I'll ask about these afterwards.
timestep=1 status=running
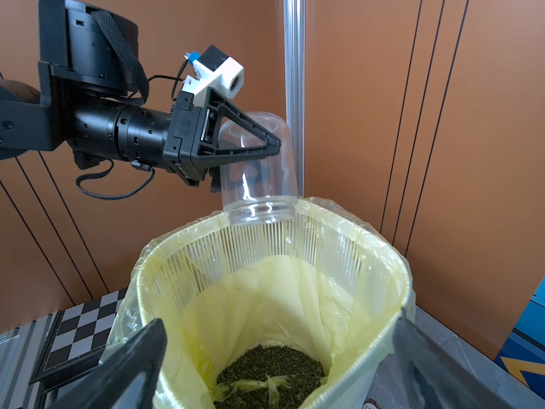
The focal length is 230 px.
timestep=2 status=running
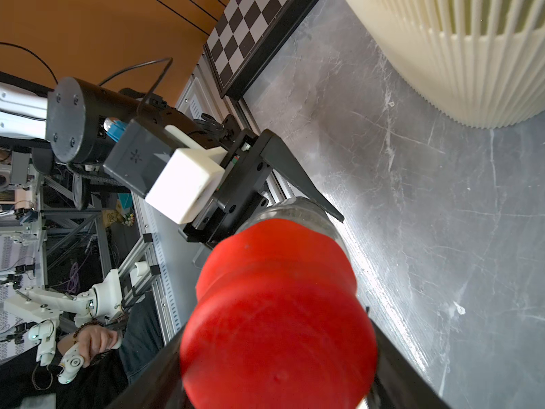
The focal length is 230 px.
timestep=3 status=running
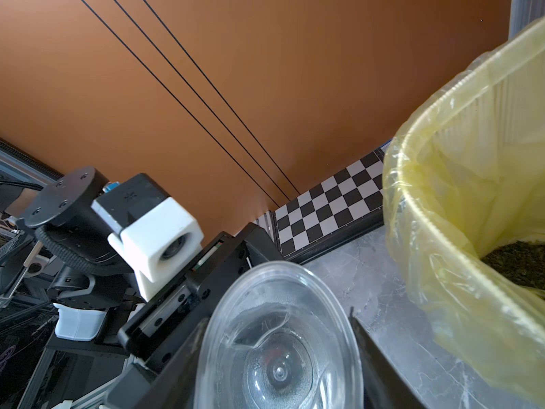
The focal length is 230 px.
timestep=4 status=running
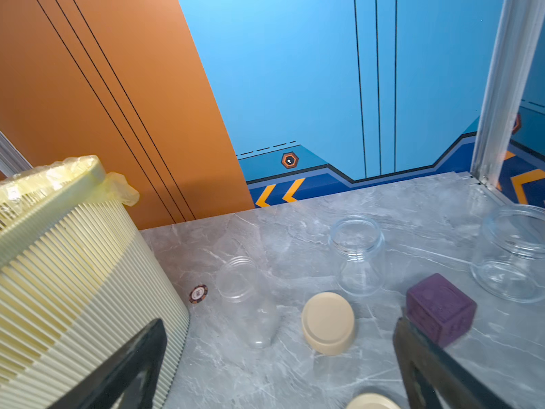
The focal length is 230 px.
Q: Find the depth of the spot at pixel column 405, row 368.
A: approximately 3.4 inches
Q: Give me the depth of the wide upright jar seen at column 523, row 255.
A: approximately 10.7 inches
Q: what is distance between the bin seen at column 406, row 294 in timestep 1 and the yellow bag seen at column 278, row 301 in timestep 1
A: approximately 10.5 inches
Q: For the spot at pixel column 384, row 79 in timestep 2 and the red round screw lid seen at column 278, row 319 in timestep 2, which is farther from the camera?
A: the spot at pixel column 384, row 79 in timestep 2
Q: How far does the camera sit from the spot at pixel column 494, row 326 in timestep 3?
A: approximately 4.0 inches
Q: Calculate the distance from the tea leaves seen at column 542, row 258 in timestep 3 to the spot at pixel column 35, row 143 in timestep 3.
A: approximately 34.4 inches
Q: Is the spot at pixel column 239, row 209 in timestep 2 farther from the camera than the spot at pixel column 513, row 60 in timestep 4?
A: no
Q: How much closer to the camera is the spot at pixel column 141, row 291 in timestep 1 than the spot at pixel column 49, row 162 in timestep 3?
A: 10.8 inches
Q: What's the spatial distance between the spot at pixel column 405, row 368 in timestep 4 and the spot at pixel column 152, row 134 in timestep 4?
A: approximately 26.6 inches
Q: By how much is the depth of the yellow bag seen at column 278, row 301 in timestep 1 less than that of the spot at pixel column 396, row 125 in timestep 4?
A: 3.6 inches
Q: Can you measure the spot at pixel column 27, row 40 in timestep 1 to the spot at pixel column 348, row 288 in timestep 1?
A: approximately 26.4 inches
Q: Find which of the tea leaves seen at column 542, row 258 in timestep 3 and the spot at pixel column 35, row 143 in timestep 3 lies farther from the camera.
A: the spot at pixel column 35, row 143 in timestep 3
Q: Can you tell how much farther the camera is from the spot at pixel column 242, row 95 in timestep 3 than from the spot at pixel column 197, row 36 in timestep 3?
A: approximately 2.9 inches
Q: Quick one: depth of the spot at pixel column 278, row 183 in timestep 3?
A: approximately 25.3 inches
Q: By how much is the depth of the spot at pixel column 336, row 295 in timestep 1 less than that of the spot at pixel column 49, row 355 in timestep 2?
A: 14.0 inches
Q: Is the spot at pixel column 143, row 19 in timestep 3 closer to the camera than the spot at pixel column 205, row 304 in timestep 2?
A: no
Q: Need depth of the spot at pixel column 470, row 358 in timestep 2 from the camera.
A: approximately 9.9 inches
